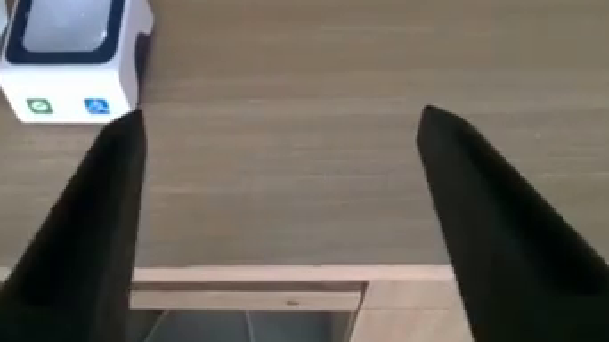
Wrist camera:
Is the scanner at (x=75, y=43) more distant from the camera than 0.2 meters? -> Yes
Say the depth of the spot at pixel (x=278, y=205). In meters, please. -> 0.414 meters
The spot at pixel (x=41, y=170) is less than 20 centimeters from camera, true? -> No
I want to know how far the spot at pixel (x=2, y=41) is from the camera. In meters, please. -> 0.400 meters
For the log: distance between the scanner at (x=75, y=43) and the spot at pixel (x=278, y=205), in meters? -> 0.190 meters
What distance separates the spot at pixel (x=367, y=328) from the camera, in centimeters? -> 59.5 centimeters
